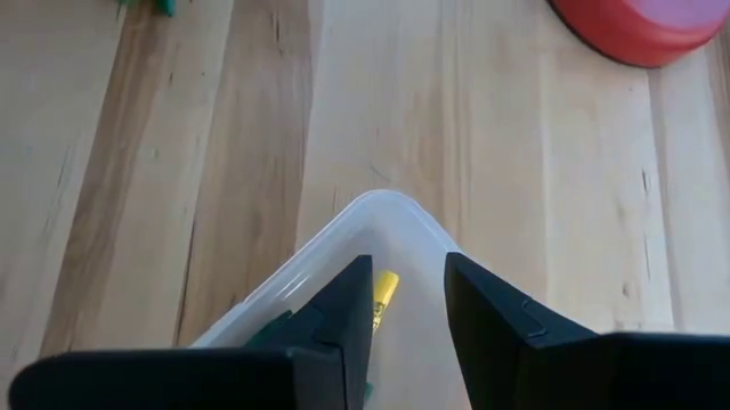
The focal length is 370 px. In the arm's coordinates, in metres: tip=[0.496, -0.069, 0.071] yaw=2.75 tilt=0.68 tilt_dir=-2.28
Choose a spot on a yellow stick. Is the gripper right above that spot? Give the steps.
Yellow stick: at (384, 295)
Where the gripper would land: (359, 284)
Error right in the picture: about 0.011 m
Error up in the picture: about -0.005 m
Picture right, in the arm's axes = (cos(yaw), sin(yaw)) = (cos(2.75), sin(2.75)) = (-0.924, 0.382)
Picture up, in the arm's axes = (-sin(yaw), cos(yaw)) = (-0.382, -0.924)
Move = error right * picture right + error up * picture up = 0.011 * (-0.924, 0.382) + (-0.005) * (-0.382, -0.924) = (-0.008, 0.009) m
Goal = tip + move = (0.496, -0.069) + (-0.008, 0.009) = (0.488, -0.060) m
Distance to move = sqrt((-0.008)^2 + 0.009^2) = 0.012 m
Lined up (within 0.02 m)? 0.012 < 0.02, so yes
